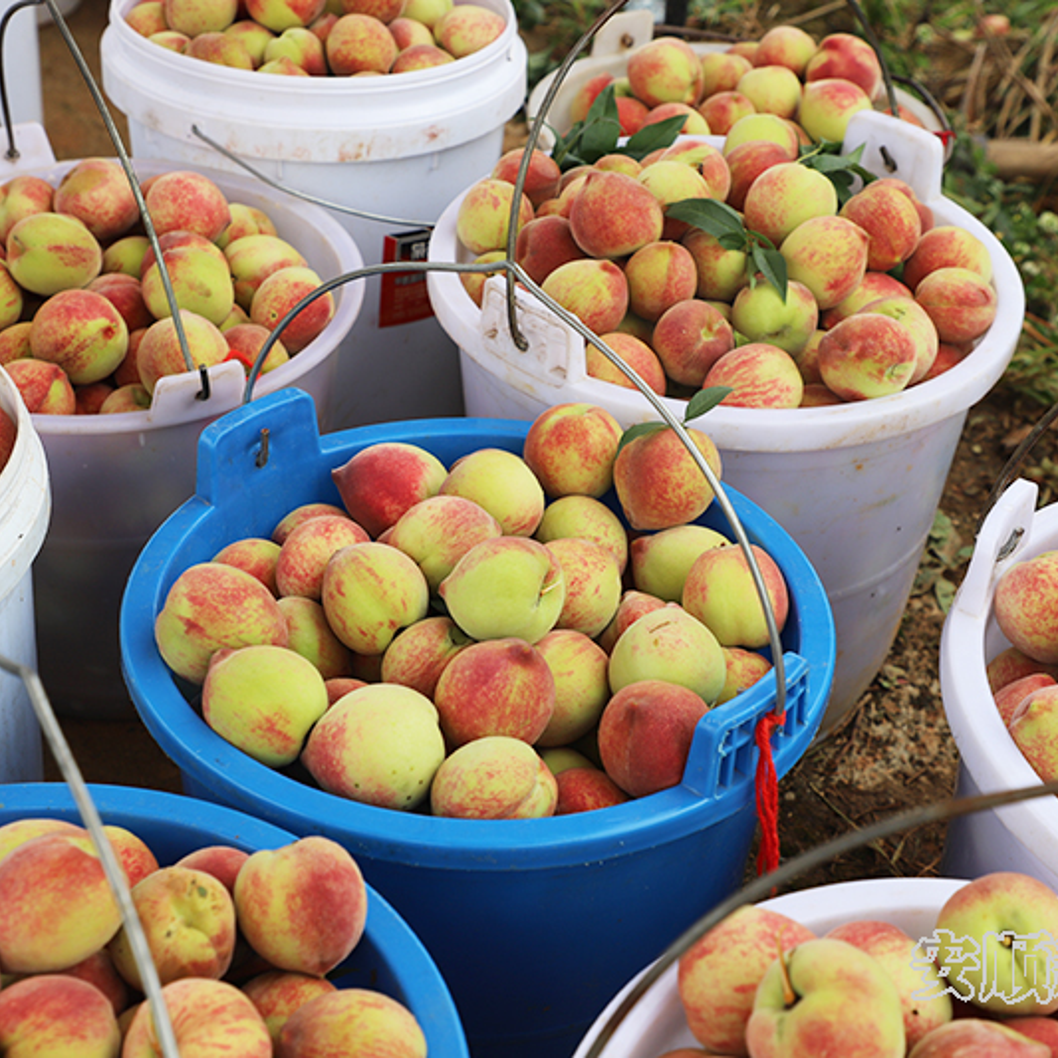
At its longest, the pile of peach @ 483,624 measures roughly 33.0cm.
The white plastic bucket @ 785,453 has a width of 40.4cm.
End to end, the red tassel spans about 7.7cm.
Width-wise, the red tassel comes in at 1.3cm.
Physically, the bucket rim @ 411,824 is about 33.6cm in length.
